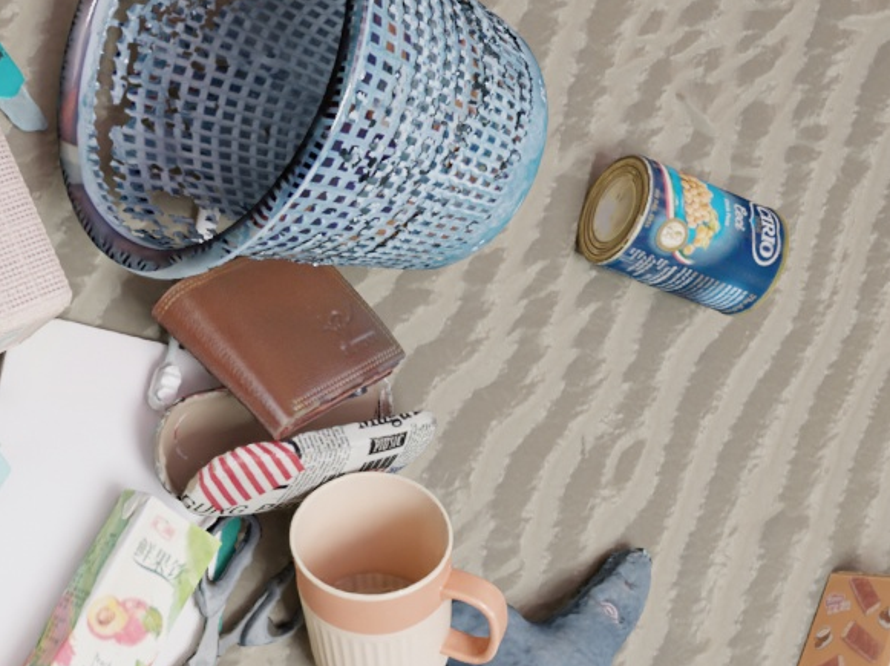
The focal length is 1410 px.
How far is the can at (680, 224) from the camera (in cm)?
89.7
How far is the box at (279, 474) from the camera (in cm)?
76.9
